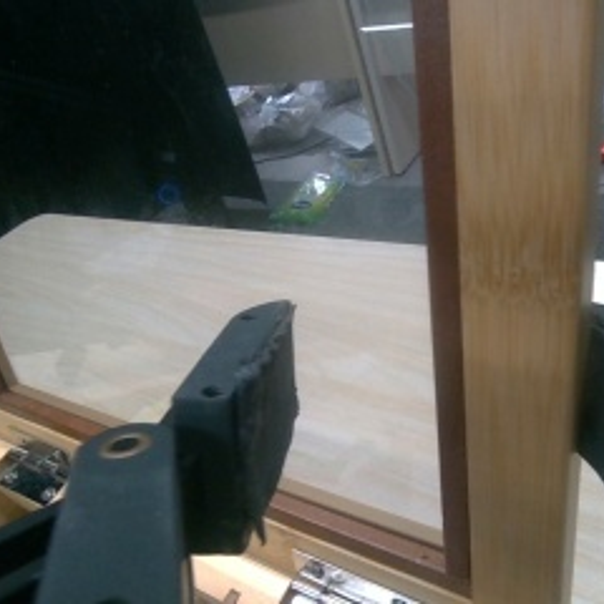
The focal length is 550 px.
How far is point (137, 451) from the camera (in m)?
0.06
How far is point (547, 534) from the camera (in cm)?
9.8
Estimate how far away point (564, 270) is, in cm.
7.8
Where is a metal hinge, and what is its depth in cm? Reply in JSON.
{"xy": [31, 466], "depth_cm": 19.7}
